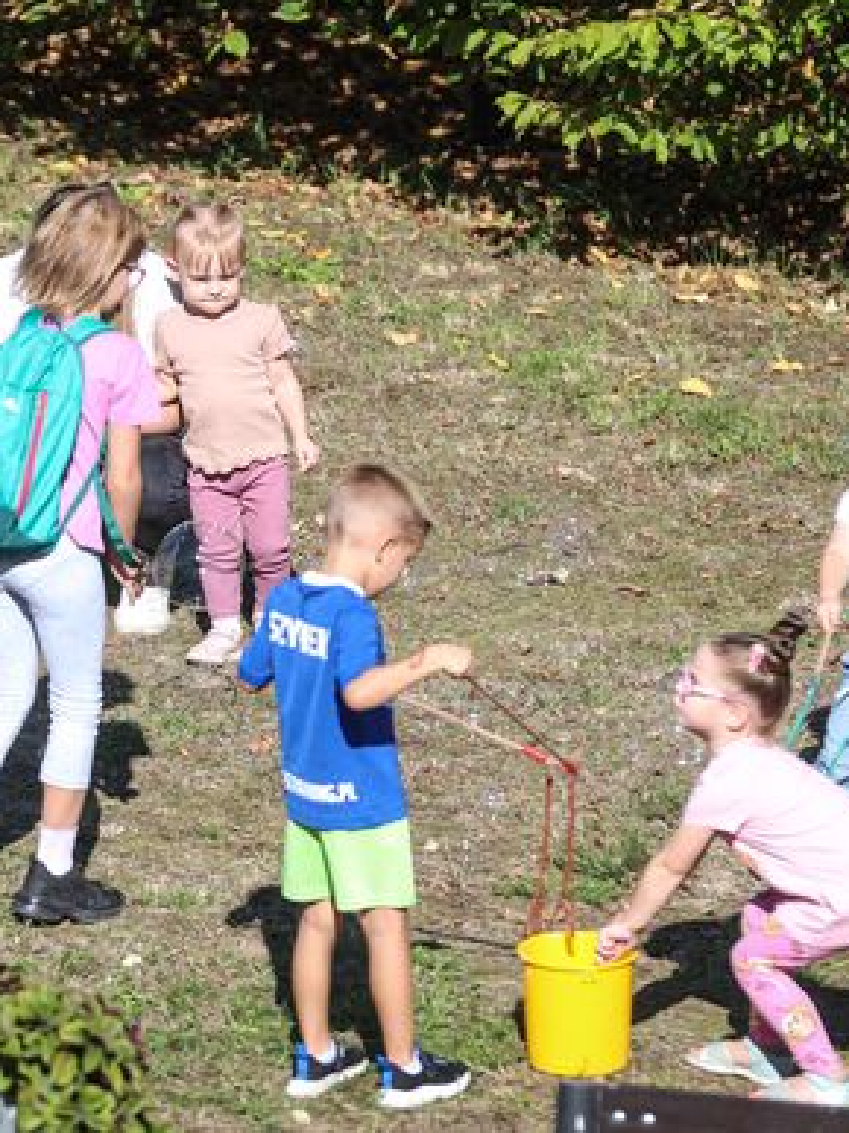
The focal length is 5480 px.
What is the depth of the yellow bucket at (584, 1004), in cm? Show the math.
Edge pixels: (577, 929), (577, 1079)
Real size ≈ 32.3 cm
Size in the image = 1079 - 929 = 150 px
Distance = focal length × real size / size in the image = 5480 × 32.3 / 150 = 1180.0 cm
